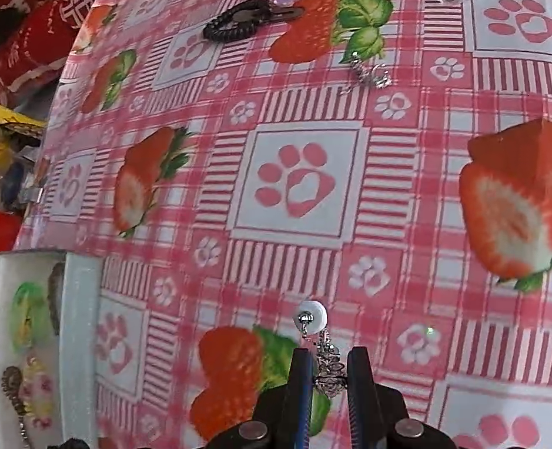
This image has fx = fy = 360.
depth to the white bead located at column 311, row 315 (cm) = 12.8
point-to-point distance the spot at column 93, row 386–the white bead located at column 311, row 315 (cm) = 21.7
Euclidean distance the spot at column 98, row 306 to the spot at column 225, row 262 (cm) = 13.0
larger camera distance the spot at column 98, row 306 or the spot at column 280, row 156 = spot at column 98, row 306
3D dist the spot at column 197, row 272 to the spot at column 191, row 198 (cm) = 5.0
